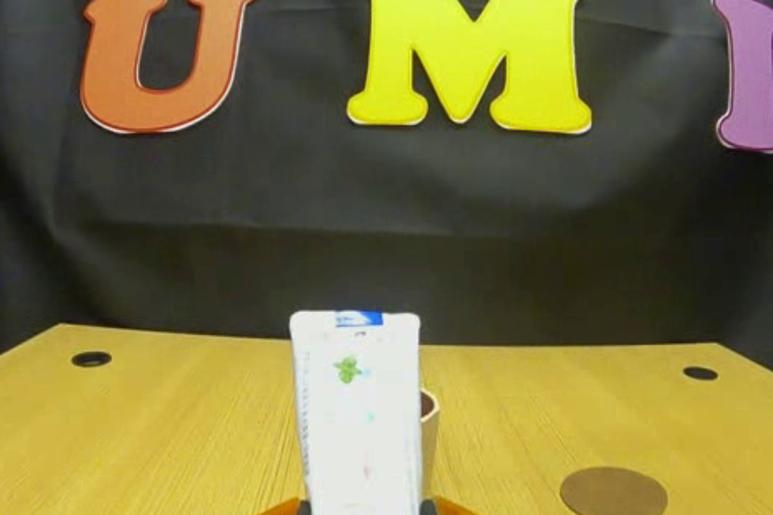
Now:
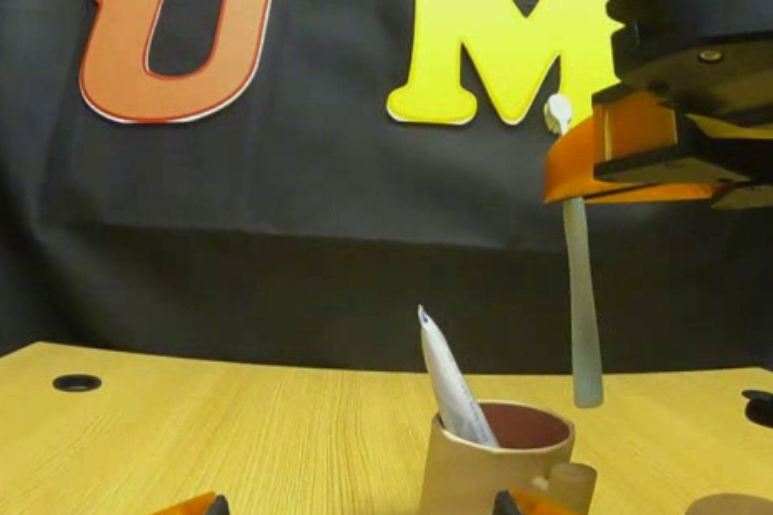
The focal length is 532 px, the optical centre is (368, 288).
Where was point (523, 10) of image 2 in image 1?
[472, 15]
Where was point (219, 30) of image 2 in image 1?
[199, 45]
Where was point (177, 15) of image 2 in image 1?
[161, 32]
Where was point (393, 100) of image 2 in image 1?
[353, 105]
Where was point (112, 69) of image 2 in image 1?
[108, 84]
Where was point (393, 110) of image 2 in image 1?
[353, 114]
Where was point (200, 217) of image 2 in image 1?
[191, 214]
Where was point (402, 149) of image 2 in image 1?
[362, 148]
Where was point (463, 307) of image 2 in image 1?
[420, 287]
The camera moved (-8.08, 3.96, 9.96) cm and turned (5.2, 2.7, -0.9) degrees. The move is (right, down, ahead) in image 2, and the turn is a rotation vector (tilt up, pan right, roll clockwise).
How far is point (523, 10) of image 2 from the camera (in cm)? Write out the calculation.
Same point in image 1: (472, 15)
Lens distortion: too large to triangulate
Estimated depth ≈ 60.6 cm
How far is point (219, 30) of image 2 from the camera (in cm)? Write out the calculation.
Same point in image 1: (199, 45)
Lens distortion: too large to triangulate
Estimated depth ≈ 61.4 cm
